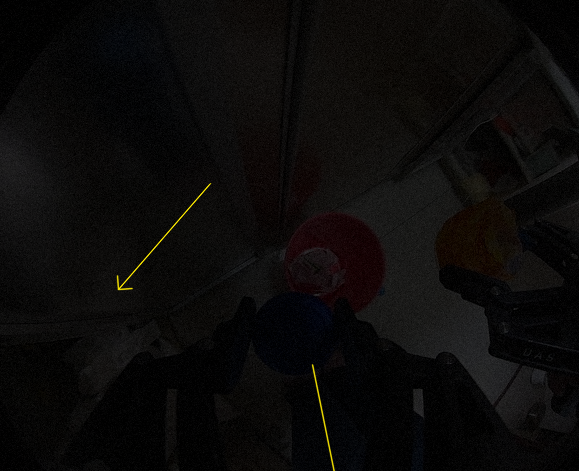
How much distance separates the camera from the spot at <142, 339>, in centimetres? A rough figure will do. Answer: About 40 cm
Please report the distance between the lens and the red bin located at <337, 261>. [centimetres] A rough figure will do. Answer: About 66 cm
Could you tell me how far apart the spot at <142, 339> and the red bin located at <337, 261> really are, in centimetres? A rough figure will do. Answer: About 58 cm
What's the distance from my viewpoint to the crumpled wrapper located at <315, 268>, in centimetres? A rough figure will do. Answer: About 63 cm
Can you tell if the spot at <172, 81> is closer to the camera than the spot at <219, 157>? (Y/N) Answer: Y
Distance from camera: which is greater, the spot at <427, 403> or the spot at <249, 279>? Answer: The spot at <249, 279>
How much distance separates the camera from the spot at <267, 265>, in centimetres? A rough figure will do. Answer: About 67 cm
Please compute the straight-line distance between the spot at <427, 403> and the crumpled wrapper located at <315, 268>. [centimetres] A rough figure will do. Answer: About 58 cm
